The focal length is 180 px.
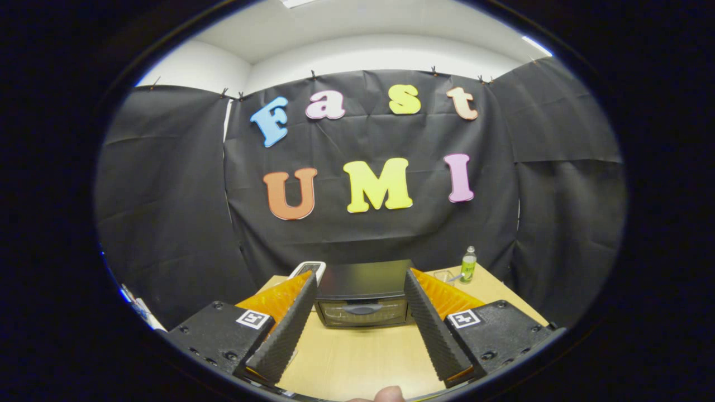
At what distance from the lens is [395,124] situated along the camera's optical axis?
91.1 centimetres

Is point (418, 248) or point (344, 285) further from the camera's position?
point (418, 248)

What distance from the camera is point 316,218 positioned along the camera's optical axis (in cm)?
91.7

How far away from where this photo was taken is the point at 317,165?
3.014 ft

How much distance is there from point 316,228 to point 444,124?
1000 mm

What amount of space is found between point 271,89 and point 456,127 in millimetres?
1260

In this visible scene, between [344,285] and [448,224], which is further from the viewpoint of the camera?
[448,224]

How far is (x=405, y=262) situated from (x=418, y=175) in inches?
21.17

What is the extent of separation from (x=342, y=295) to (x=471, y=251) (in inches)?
20.23

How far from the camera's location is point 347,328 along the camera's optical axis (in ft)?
1.439

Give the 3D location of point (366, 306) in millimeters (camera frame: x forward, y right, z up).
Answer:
(397, 9, -306)

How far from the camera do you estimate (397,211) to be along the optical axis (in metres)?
0.919

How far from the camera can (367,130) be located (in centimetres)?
91.4

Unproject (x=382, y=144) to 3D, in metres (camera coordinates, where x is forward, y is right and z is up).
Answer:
(0.919, 0.109, 0.369)

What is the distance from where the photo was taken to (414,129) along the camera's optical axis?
91.1 centimetres

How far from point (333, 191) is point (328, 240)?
29.9cm

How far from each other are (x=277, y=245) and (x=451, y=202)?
0.990 meters

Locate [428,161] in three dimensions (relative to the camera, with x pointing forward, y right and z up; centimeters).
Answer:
(91.0, 36.0, 26.8)

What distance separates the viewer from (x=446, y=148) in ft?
2.940

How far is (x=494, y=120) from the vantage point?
817 millimetres

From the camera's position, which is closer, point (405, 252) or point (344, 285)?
point (344, 285)
